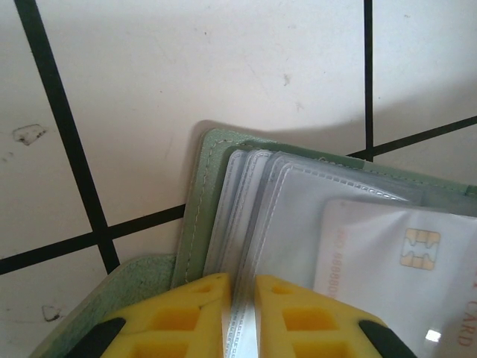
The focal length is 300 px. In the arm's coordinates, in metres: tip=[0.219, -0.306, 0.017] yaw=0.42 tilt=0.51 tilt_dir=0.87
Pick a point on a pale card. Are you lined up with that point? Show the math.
Pale card: at (402, 276)
Spot straight below the gripper: (241, 288)
Error right in the image ≈ 0.045 m
Error up in the image ≈ 0.004 m
Image right, in the arm's axes = (cos(yaw), sin(yaw)) = (cos(0.42), sin(0.42)) = (0.913, 0.408)
Image up, in the arm's axes = (-sin(yaw), cos(yaw)) = (-0.408, 0.913)
Move = error right × image right + error up × image up = 0.045 × (0.913, 0.408) + 0.004 × (-0.408, 0.913) = (0.039, 0.022) m
Goal = tip + move = (0.219, -0.306) + (0.039, 0.022) = (0.258, -0.284) m
Distance to move = √(0.039² + 0.022²) = 0.045 m
Lined up (within 0.02 m)? 0.045 ≥ 0.02, so no
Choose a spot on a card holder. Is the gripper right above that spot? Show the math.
Card holder: at (195, 216)
Spot straight below the gripper: (241, 288)
Error right in the image ≈ -0.012 m
Error up in the image ≈ 0.024 m
Image right, in the arm's axes = (cos(yaw), sin(yaw)) = (cos(0.42), sin(0.42)) = (0.913, 0.408)
Image up, in the arm's axes = (-sin(yaw), cos(yaw)) = (-0.408, 0.913)
Move = error right × image right + error up × image up = -0.012 × (0.913, 0.408) + 0.024 × (-0.408, 0.913) = (-0.021, 0.017) m
Goal = tip + move = (0.219, -0.306) + (-0.021, 0.017) = (0.198, -0.289) m
Distance to move = √((-0.021)² + 0.017²) = 0.027 m
Lined up (within 0.02 m)? 0.027 ≥ 0.02, so no
